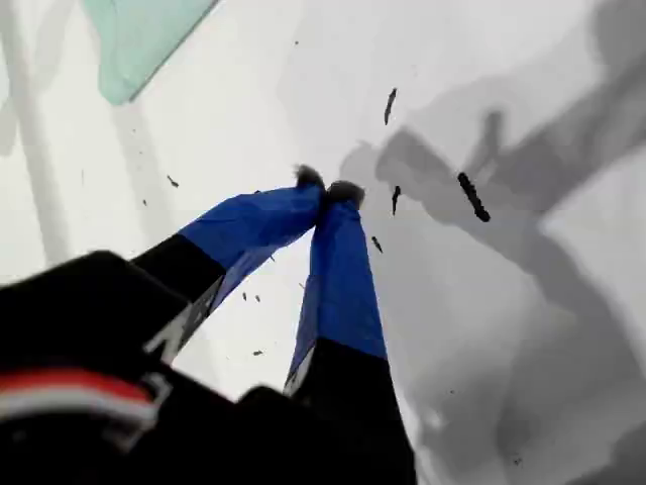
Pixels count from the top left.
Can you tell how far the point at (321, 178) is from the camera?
6.7 in

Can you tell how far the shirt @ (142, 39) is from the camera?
9.5 in

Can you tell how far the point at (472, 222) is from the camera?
5.3 in

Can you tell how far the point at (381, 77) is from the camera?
5.8 in

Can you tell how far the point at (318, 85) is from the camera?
6.5 in

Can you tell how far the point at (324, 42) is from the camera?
6.4 in

